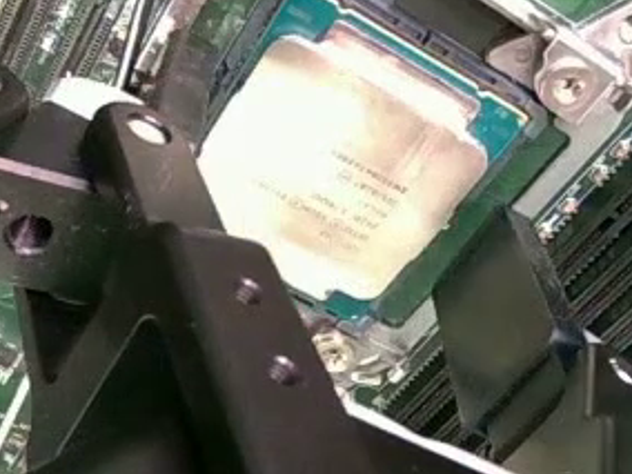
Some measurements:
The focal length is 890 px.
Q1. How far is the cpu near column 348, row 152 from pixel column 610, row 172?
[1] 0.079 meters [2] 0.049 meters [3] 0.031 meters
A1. 2

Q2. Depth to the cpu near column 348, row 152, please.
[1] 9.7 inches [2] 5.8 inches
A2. 2

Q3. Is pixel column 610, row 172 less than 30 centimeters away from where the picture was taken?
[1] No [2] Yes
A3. 2

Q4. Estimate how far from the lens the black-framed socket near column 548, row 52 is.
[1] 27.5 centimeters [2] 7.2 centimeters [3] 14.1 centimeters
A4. 3

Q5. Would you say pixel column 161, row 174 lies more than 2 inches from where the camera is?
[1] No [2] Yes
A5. 2

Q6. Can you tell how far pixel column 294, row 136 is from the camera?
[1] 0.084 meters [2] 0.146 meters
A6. 2

